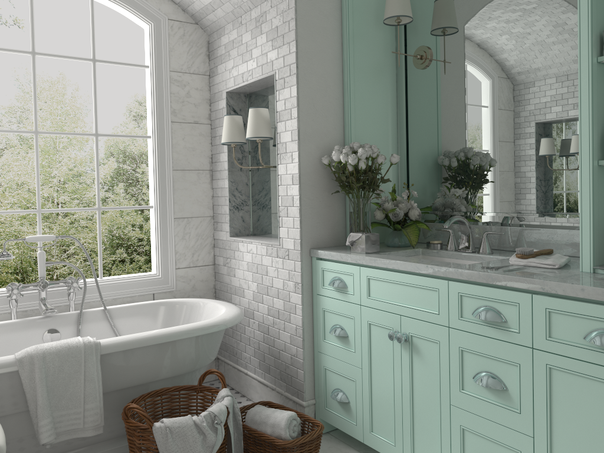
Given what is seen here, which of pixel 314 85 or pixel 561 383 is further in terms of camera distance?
pixel 314 85

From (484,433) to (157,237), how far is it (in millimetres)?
2600

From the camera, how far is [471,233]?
9.41ft

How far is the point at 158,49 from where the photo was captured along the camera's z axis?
3890 millimetres

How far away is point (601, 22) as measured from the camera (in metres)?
2.13

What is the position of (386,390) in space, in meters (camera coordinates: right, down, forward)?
(0.44, 0.96, 2.71)

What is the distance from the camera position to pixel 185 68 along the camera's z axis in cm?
401

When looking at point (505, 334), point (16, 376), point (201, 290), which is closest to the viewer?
point (505, 334)

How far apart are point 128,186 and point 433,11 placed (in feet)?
22.2

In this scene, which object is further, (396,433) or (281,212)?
(281,212)

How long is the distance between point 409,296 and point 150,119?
7.84ft

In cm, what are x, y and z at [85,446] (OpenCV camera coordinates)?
(-115, 128, 278)

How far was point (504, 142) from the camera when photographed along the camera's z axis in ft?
9.51

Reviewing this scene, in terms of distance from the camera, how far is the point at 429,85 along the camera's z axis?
3326 millimetres

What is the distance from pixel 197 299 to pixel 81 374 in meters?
1.18

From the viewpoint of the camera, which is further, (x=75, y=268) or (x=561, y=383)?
(x=75, y=268)

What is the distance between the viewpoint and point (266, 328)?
354cm

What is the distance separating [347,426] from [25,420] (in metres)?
1.67

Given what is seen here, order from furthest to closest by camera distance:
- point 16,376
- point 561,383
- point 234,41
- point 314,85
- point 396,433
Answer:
point 234,41, point 314,85, point 396,433, point 16,376, point 561,383

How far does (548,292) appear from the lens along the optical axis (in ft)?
6.57

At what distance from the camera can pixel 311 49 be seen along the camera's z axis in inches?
126

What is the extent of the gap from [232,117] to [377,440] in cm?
226

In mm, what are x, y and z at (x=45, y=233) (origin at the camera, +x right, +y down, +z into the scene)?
(-3979, 446, 8095)
